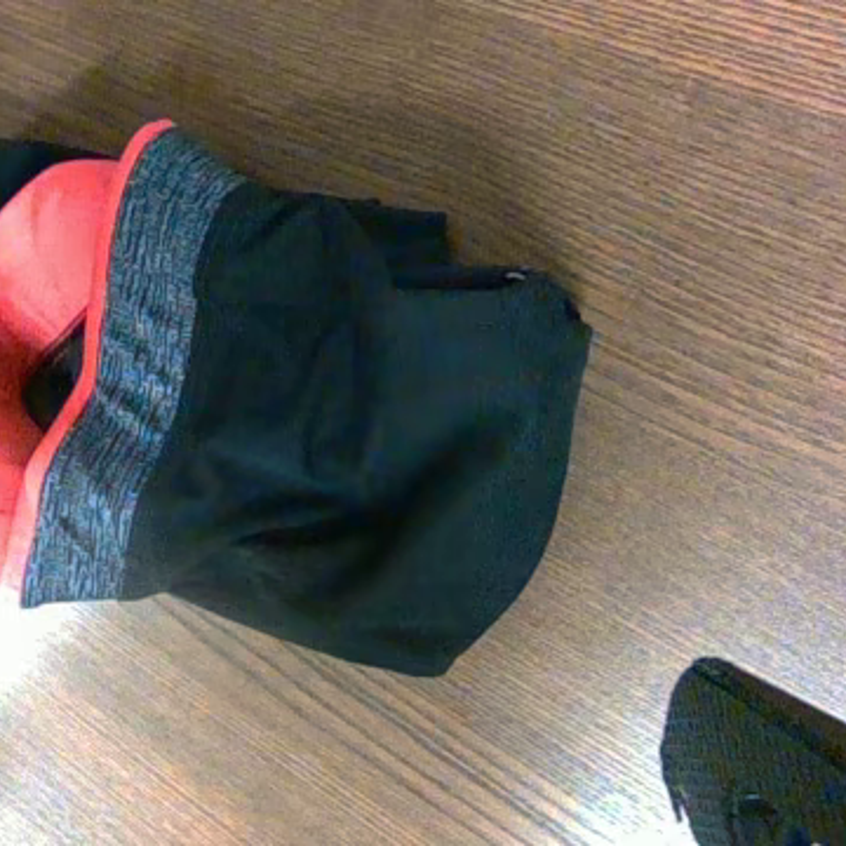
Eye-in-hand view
the speckled grey waistband at pixel x=177, y=186 offset left or right of the gripper = left: 0.04m
fingers to the speckled grey waistband at pixel x=177, y=186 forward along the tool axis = 0.18m
